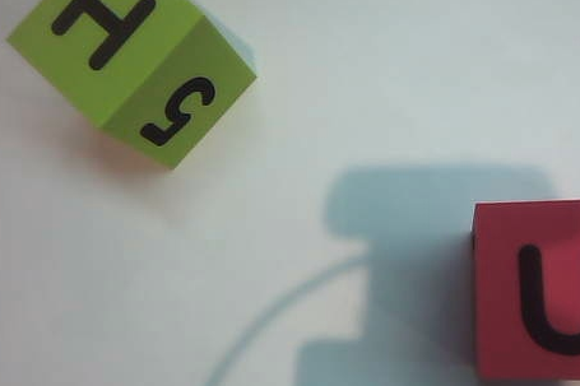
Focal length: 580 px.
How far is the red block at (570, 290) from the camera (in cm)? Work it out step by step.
Real span ≈ 4.9 cm
Edges: (568, 201), (573, 378)
Span in the image = √((573 − 568)² + (378 − 201)²) = 177 px
Distance = focal length × real span / span in the image = 580 × 4.9 / 177 = 16.1 cm
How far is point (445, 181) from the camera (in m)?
0.22
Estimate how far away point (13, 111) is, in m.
0.25
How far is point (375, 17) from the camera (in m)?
0.23
